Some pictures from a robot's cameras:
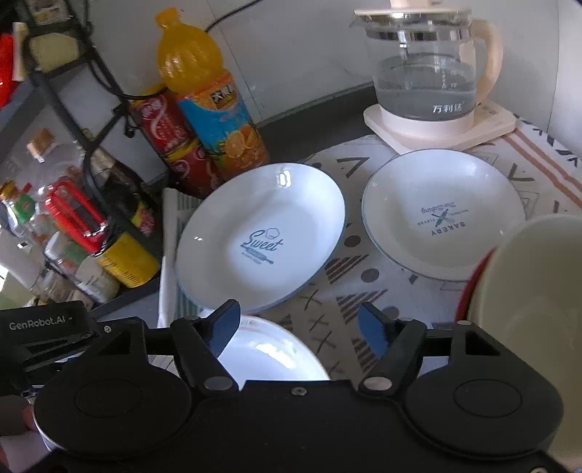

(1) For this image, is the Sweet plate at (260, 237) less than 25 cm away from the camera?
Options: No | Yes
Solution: No
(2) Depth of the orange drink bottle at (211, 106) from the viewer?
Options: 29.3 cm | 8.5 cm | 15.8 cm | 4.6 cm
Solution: 29.3 cm
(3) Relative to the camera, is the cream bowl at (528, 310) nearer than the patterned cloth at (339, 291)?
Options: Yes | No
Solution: Yes
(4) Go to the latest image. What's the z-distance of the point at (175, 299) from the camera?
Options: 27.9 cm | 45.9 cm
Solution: 27.9 cm
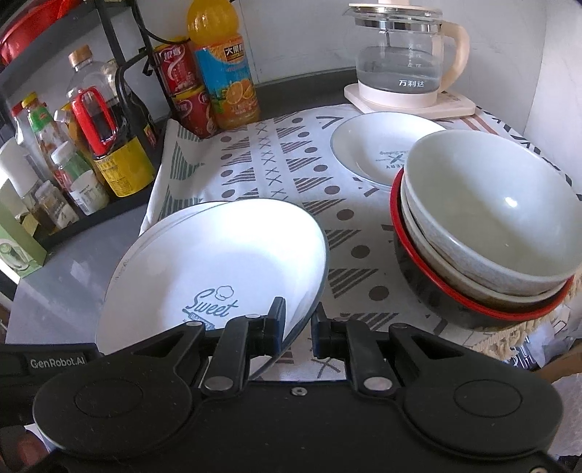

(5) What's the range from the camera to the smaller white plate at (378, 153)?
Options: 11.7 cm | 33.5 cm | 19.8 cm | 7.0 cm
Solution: 33.5 cm
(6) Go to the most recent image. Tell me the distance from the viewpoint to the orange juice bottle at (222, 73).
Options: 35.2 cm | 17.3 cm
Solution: 35.2 cm
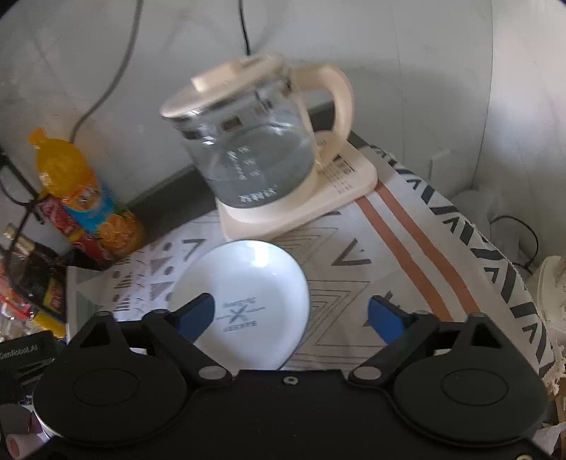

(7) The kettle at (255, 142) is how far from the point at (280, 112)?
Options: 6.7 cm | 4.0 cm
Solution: 4.0 cm
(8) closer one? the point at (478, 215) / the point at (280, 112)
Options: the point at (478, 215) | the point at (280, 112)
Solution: the point at (280, 112)
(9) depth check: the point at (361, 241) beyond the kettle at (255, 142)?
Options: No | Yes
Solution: Yes
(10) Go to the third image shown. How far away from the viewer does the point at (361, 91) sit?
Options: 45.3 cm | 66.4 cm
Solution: 45.3 cm
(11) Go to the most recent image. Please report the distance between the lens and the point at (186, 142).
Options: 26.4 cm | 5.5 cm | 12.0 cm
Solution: 26.4 cm
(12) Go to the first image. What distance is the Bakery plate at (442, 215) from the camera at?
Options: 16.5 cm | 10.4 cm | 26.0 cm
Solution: 26.0 cm
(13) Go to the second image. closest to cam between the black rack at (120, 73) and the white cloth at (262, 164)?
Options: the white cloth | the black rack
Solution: the black rack
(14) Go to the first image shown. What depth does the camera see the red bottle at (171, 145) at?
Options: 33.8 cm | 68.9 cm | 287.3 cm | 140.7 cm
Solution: 33.8 cm
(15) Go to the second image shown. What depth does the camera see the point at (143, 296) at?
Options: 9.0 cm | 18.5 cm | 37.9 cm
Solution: 18.5 cm
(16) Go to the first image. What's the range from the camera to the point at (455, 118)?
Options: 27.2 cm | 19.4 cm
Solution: 27.2 cm
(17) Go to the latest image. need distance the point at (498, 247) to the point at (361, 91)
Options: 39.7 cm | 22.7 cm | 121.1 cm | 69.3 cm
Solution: 69.3 cm
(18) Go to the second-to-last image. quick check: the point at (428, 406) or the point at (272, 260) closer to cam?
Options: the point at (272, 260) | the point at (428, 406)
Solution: the point at (428, 406)
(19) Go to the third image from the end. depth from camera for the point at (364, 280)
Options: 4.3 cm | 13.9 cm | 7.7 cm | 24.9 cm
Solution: 24.9 cm
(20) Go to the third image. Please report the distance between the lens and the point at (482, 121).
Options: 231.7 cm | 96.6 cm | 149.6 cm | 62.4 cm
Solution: 62.4 cm
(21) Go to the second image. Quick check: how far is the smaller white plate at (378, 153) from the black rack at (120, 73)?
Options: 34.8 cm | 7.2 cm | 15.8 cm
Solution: 34.8 cm
